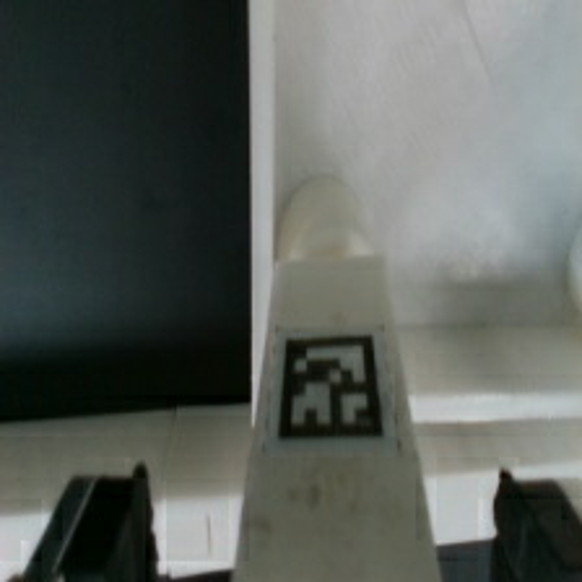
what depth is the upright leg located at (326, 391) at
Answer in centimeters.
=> Estimated at 8.7 cm.
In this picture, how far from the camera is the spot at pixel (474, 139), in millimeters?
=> Looks like 149 mm.
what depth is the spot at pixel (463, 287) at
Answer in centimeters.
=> Estimated at 16.5 cm.
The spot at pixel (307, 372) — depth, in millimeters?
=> The spot at pixel (307, 372) sits about 91 mm away.
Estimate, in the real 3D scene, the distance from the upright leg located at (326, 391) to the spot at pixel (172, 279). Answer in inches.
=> 3.3 in or so.
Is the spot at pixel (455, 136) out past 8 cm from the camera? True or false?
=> True
